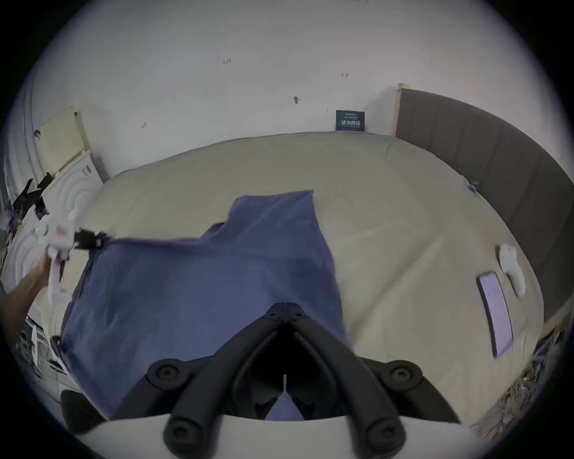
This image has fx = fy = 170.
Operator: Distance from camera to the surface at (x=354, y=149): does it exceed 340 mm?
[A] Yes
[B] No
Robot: [A] Yes
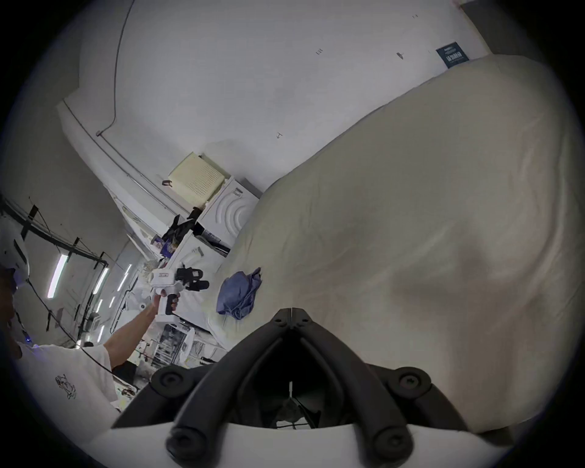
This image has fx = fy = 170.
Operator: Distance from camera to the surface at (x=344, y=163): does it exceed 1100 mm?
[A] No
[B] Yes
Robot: [A] No
